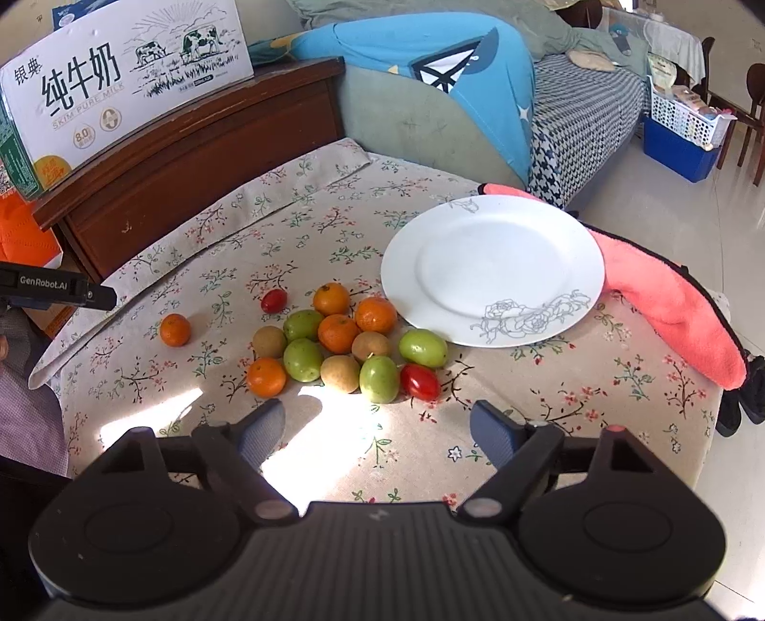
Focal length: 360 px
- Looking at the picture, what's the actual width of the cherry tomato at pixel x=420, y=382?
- about 30 millimetres
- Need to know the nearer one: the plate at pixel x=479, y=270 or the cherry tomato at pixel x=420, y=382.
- the cherry tomato
